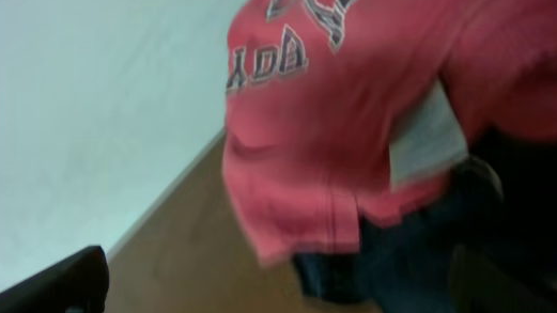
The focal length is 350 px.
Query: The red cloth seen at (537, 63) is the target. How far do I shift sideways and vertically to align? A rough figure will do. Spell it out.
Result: Right ten centimetres and up five centimetres
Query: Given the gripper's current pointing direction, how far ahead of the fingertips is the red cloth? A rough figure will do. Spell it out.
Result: Six centimetres
